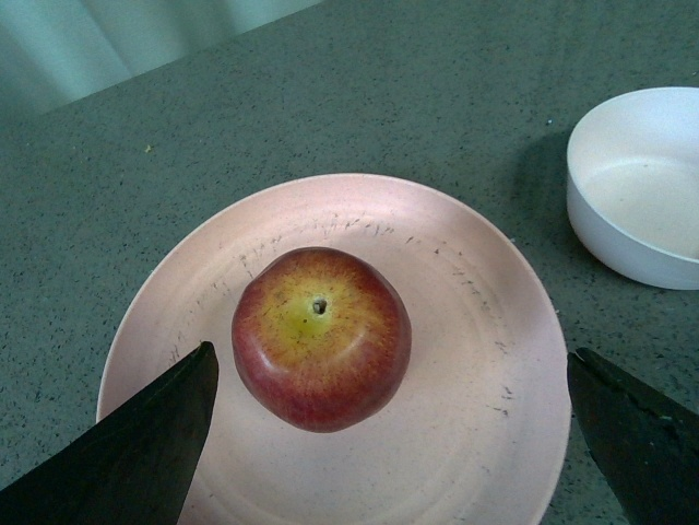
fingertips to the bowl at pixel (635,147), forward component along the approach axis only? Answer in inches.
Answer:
7.7
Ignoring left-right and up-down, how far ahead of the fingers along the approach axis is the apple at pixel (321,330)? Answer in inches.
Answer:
2.1
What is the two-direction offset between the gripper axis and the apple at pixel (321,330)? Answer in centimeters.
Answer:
left by 1.9, then down by 3.2
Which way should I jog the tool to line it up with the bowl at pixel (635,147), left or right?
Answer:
right
